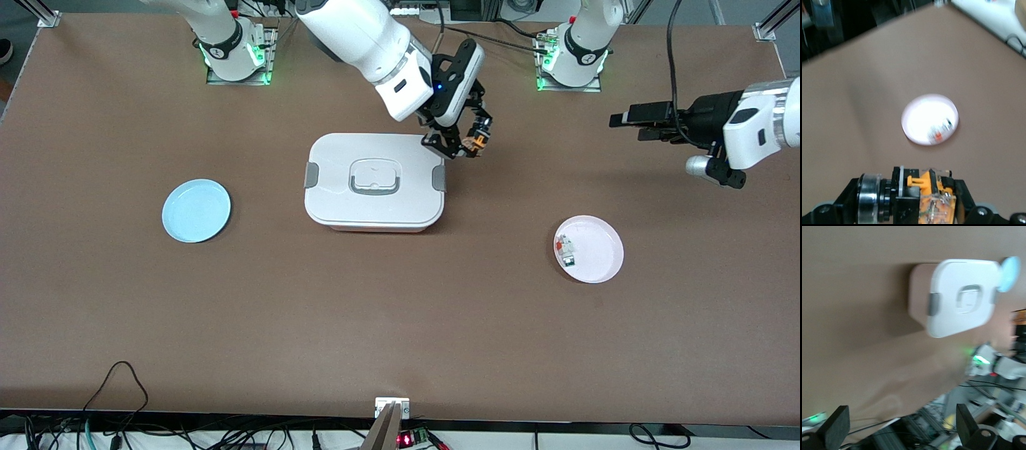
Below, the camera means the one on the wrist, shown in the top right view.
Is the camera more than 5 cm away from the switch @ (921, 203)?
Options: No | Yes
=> Yes
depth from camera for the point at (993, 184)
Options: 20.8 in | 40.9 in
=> 20.8 in
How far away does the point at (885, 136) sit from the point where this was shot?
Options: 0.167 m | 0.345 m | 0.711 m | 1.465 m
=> 0.711 m
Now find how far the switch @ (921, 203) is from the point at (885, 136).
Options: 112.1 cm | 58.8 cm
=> 58.8 cm
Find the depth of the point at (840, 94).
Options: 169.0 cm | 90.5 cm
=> 90.5 cm
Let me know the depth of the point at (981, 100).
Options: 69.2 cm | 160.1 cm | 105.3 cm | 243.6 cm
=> 69.2 cm
